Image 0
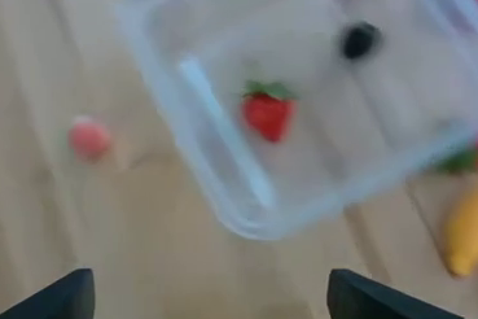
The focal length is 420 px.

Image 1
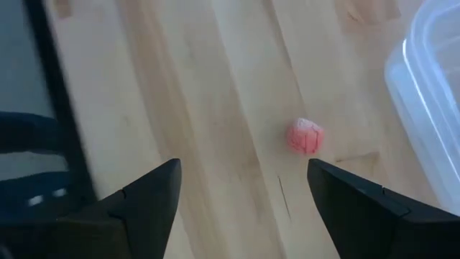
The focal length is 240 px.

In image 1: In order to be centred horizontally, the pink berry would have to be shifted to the left.
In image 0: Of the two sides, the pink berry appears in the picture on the left.
